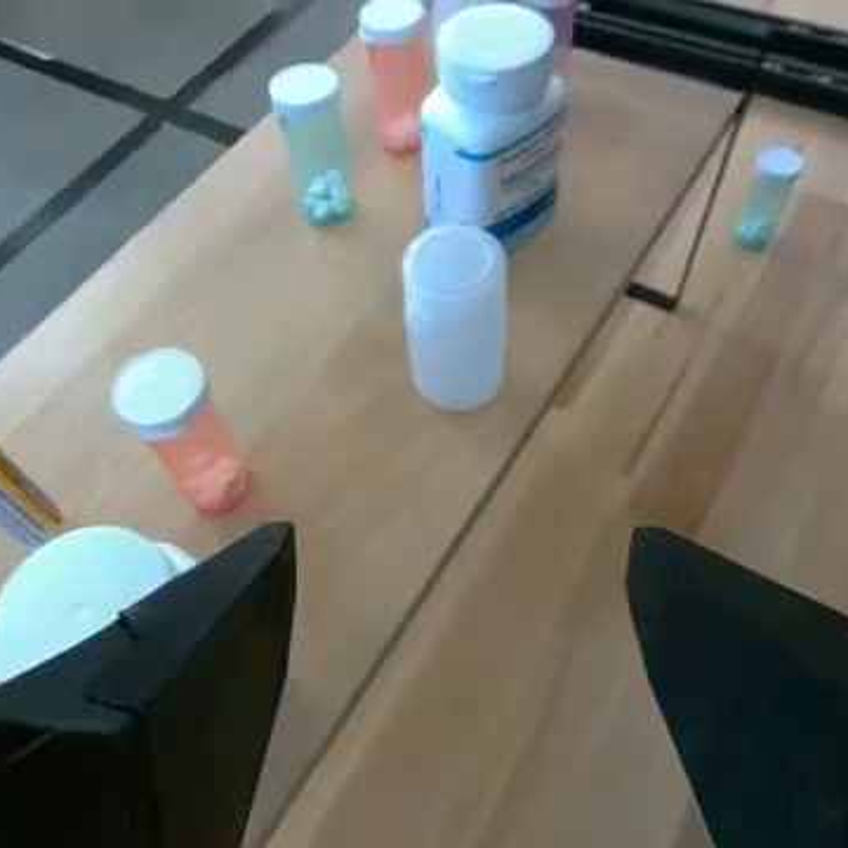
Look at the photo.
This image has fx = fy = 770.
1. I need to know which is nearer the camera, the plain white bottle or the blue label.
the plain white bottle
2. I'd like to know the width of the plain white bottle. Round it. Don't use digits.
three centimetres
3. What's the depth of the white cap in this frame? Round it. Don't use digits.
twenty-one centimetres
